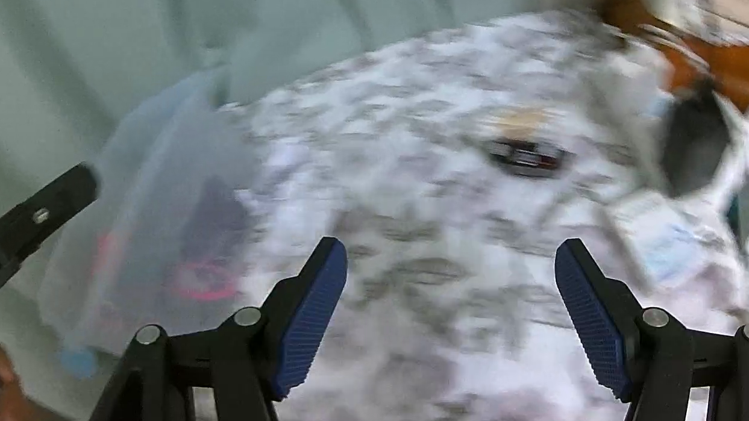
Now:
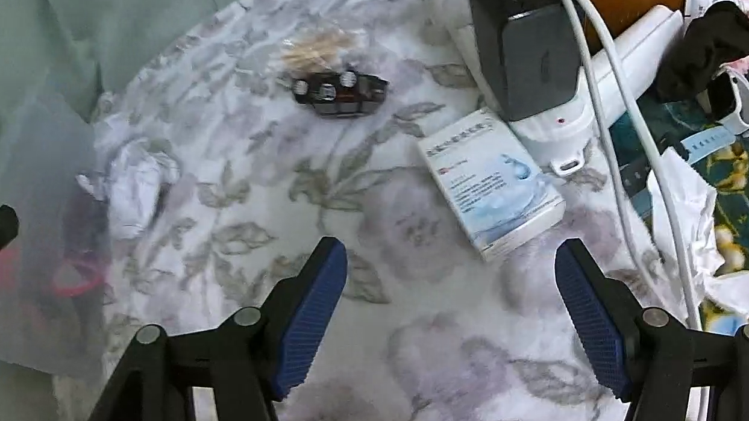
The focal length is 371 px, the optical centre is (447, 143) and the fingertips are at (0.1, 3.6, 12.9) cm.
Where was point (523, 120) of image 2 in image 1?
[685, 200]
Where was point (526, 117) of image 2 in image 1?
[687, 198]
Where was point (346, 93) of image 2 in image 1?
[545, 161]
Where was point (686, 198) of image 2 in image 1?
out of view
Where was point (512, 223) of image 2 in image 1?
[674, 273]
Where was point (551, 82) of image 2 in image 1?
[708, 175]
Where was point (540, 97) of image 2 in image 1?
[699, 185]
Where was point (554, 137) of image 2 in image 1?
[703, 213]
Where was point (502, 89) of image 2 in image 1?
[679, 178]
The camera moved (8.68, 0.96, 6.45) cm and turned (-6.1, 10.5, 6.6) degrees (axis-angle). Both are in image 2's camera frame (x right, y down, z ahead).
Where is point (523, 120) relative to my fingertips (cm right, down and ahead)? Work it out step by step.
Match in image 1: (685, 200)
Lens distortion: too large to triangulate
Estimated depth ≈ 18.9 cm
Right of the camera = (x - centre x) × depth / focal length = (523 - 447) × 18.9 / 371 = 3.9 cm
Down from the camera = (y - centre y) × depth / focal length = (120 - 143) × 18.9 / 371 = -1.2 cm
Offset = (right, down, depth) - fingertips = (3.9, -1.2, 18.9) - (0.1, 3.6, 12.9) = (3.8, -4.8, 6.0) cm
Would closing now pinch that exact spot? no
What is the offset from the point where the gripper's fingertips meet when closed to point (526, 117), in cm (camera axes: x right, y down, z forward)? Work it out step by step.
Match in image 1: (687, 198)
Lens distortion: too large to triangulate
Estimated depth ≈ 18.7 cm
Right of the camera = (x - centre x) × depth / focal length = (526 - 447) × 18.7 / 371 = 4.0 cm
Down from the camera = (y - centre y) × depth / focal length = (117 - 143) × 18.7 / 371 = -1.3 cm
Offset = (right, down, depth) - fingertips = (4.0, -1.3, 18.7) - (0.1, 3.6, 12.9) = (3.9, -4.9, 5.8) cm
Would closing now pinch that exact spot? no
